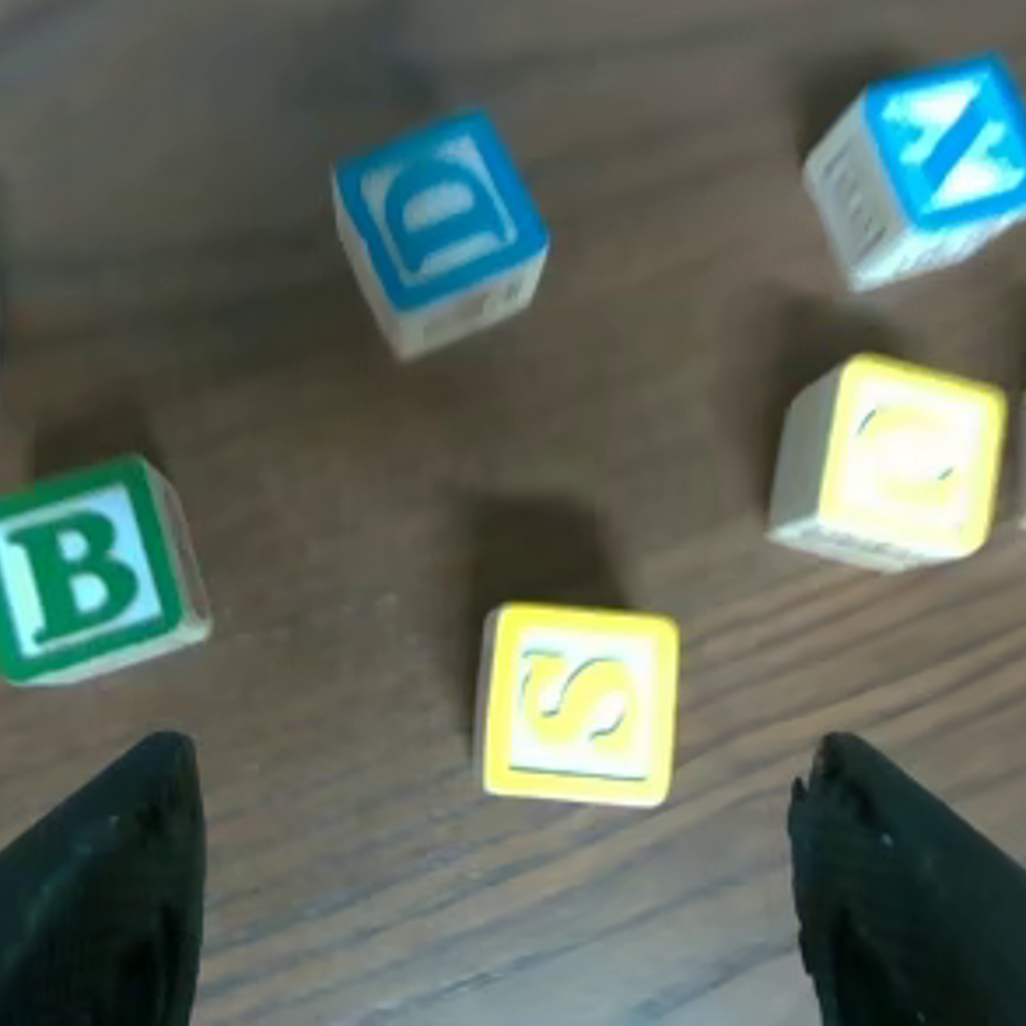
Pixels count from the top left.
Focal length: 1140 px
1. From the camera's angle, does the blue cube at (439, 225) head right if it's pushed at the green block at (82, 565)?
no
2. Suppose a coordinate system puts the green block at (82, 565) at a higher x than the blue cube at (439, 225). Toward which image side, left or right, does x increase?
left
